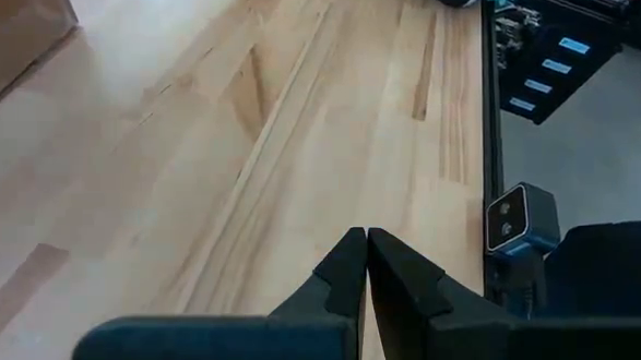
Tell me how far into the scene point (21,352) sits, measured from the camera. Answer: approx. 19.1 cm
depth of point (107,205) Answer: approx. 24.2 cm
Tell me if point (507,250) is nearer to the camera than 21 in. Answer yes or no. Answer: yes
